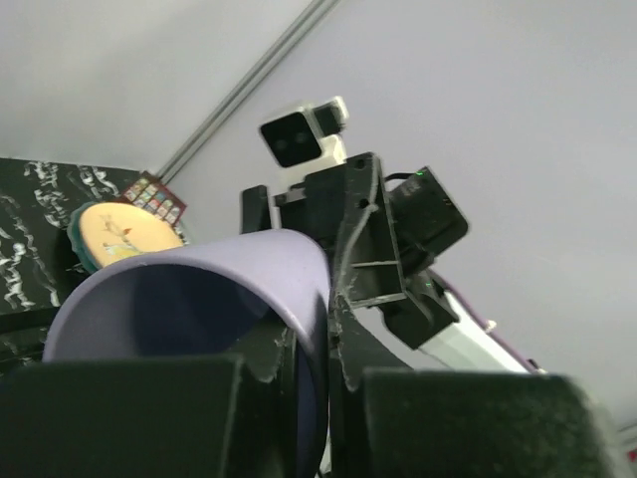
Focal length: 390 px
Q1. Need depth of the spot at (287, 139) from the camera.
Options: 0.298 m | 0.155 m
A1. 0.298 m

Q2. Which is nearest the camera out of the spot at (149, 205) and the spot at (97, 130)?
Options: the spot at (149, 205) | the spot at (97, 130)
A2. the spot at (97, 130)

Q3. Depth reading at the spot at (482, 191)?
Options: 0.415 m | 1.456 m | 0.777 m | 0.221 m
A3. 0.777 m

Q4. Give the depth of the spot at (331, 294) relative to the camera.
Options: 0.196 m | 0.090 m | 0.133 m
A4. 0.133 m

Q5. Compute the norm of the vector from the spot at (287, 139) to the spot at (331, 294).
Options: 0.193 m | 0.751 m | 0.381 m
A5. 0.193 m

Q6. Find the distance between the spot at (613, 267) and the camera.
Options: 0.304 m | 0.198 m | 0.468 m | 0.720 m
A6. 0.720 m

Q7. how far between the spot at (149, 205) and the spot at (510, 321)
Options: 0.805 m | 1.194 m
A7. 0.805 m

